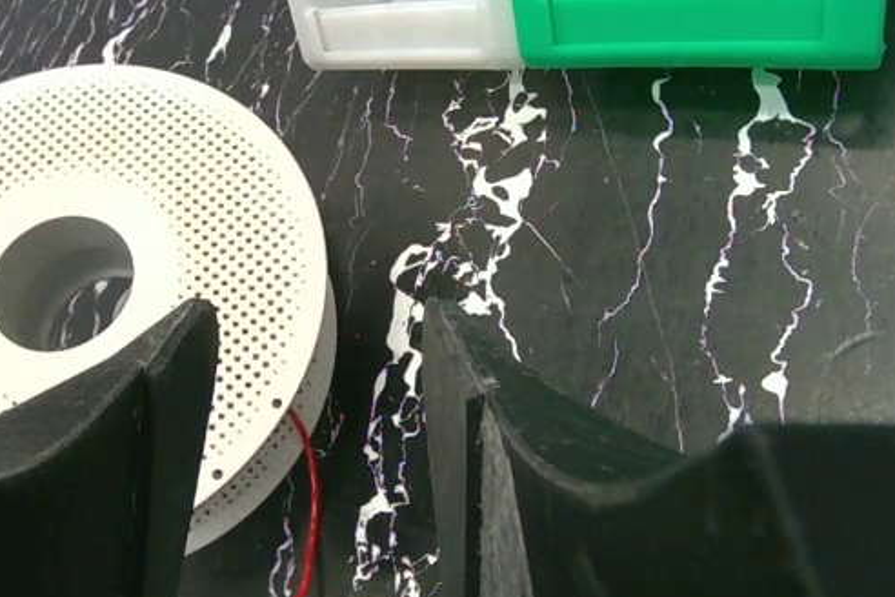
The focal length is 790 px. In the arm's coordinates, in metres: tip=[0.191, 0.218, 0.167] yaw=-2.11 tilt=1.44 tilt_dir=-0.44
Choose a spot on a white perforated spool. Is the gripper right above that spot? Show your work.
White perforated spool: pixel (115, 144)
Spot straight below the gripper: (614, 470)
Gap right in the image ≈ -0.133 m
Gap up in the image ≈ 0.121 m
Image right, in the arm's axes = (cos(yaw), sin(yaw)) = (cos(-2.11), sin(-2.11)) = (-0.513, -0.858)
Image up, in the arm's axes = (-sin(yaw), cos(yaw)) = (0.858, -0.513)
Move = gap right · image right + gap up · image up = -0.133 · (-0.513, -0.858) + 0.121 · (0.858, -0.513) = (0.172, 0.052) m
Goal = tip + move = (0.191, 0.218) + (0.172, 0.052) = (0.363, 0.270) m
Length of the move = √(0.172² + 0.052²) = 0.180 m
Lined up (within 0.02 m)? 0.180 ≥ 0.02, so no
